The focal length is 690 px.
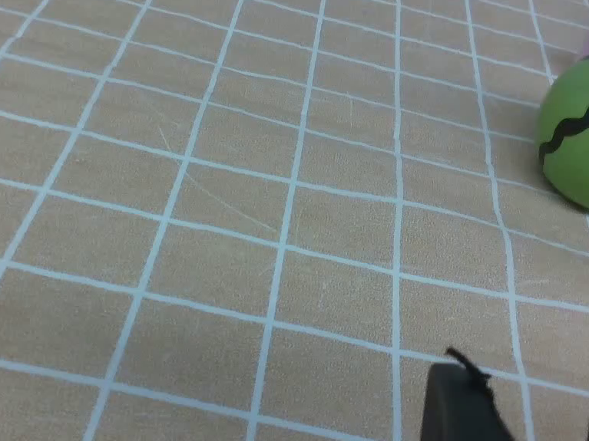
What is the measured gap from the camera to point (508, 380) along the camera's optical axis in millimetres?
255

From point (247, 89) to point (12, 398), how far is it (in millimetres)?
197

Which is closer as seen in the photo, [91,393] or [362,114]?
[91,393]

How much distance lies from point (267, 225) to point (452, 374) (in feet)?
0.587

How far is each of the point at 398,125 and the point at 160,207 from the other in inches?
5.55

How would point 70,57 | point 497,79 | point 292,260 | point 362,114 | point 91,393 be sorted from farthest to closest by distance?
point 497,79, point 362,114, point 70,57, point 292,260, point 91,393

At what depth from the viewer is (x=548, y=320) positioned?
28.3 cm

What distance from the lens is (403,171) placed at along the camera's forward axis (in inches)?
13.00

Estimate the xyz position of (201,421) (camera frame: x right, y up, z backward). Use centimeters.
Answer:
(-2.9, -6.3, -21.4)

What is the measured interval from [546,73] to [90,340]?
333 mm

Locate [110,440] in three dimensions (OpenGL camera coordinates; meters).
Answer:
(-0.054, -0.065, -0.202)

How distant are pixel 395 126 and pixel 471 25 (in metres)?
0.146

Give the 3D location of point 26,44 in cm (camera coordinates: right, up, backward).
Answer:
(-12.8, 8.4, -33.0)

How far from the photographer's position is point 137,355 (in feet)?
0.738

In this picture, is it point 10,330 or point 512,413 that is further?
point 512,413

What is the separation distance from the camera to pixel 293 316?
0.830ft

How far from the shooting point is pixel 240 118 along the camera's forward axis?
12.97 inches

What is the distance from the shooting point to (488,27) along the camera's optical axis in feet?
1.523

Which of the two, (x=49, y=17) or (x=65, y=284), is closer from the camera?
(x=65, y=284)

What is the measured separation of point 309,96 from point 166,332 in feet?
0.552

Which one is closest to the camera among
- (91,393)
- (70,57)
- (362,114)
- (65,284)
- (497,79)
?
(91,393)

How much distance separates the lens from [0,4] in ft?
1.142

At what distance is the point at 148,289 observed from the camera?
0.245 meters
